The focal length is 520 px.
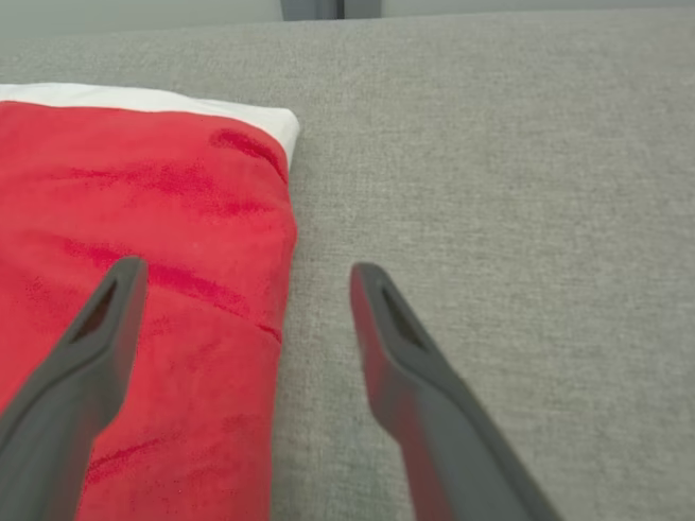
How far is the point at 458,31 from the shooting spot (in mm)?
286

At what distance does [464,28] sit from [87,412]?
280mm

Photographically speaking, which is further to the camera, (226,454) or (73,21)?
(73,21)

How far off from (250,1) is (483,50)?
382 millimetres

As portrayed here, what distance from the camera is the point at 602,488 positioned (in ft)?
0.557

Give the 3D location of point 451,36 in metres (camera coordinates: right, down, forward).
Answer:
(0.054, -0.119, 0.284)

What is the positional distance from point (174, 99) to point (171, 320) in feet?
0.318

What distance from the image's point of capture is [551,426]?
17.8 centimetres

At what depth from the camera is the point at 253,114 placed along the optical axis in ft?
0.671

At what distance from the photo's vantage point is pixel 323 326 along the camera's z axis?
0.193m

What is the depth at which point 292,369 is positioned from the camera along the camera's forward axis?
0.609ft

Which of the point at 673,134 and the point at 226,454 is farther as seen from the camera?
the point at 673,134

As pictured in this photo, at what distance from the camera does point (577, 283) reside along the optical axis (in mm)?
202

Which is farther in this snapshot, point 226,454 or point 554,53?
point 554,53

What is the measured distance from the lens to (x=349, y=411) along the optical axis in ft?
0.589

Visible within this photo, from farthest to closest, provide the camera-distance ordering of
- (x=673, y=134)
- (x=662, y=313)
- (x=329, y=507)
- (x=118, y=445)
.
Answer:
(x=673, y=134)
(x=662, y=313)
(x=329, y=507)
(x=118, y=445)

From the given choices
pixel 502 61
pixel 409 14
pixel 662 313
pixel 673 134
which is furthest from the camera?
pixel 409 14

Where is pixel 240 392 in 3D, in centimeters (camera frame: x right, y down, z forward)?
(-3.1, 3.8, 14.7)

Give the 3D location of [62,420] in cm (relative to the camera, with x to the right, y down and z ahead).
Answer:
(-3.8, 2.2, 6.5)

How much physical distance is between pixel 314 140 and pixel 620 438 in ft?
0.527

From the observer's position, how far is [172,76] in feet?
0.894

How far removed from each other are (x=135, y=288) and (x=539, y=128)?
20.1cm

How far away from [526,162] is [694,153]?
0.064 m
